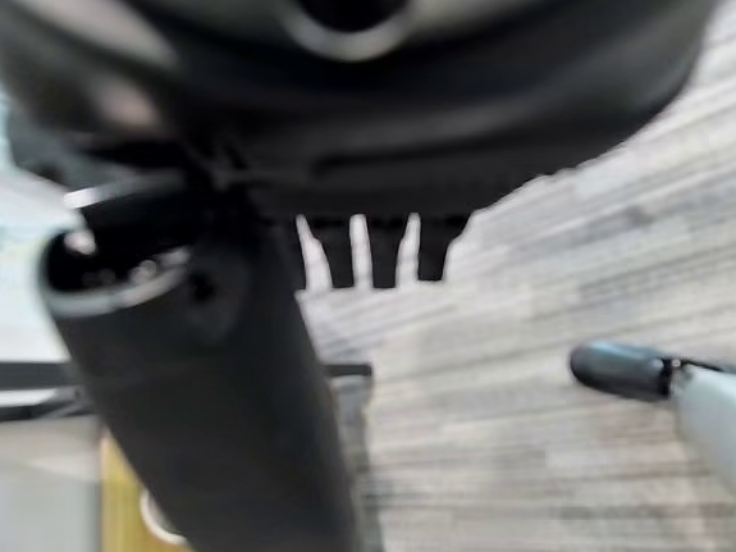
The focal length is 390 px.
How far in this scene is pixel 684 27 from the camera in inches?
1.64

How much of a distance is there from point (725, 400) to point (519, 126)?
1.237 ft

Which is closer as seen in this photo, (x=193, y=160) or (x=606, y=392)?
(x=193, y=160)

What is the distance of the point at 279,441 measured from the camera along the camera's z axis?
2.56 inches

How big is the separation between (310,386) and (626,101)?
62 mm

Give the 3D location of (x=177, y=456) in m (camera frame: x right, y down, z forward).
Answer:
(-0.030, 0.029, 0.061)

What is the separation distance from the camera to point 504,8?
0.039m

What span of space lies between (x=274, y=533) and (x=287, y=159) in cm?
6.9

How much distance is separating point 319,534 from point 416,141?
0.077m

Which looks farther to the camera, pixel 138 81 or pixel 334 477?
pixel 334 477

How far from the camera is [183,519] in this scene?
6.8 cm

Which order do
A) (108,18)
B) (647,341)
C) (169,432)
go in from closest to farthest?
1. (108,18)
2. (169,432)
3. (647,341)

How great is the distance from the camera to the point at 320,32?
4.1cm

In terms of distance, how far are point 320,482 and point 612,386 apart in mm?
577

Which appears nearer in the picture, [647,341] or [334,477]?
[334,477]

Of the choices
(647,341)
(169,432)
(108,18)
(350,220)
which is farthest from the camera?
(647,341)

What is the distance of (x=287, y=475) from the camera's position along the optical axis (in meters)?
0.068

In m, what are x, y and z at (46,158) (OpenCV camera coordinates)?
(-0.043, -0.016, 0.053)

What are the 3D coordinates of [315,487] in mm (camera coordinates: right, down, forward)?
(-10, 40, 72)

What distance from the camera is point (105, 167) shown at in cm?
5.4

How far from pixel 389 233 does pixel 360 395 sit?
666mm

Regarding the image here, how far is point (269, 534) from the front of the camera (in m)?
0.074

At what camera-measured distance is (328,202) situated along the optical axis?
2.51 inches
